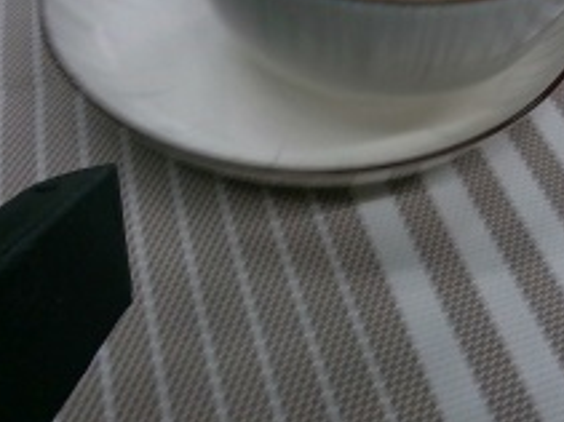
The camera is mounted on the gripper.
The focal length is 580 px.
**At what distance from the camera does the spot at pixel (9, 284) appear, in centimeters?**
Somewhere near 6.8 cm.

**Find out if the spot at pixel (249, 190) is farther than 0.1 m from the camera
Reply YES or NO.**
YES

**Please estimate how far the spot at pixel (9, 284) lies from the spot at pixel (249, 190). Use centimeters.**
That's roughly 11.5 cm.

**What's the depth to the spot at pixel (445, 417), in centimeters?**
About 14.1 cm from the camera.

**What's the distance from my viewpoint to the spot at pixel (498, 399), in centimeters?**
Somewhere near 14.2 cm.

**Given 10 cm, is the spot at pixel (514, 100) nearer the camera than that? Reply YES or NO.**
NO

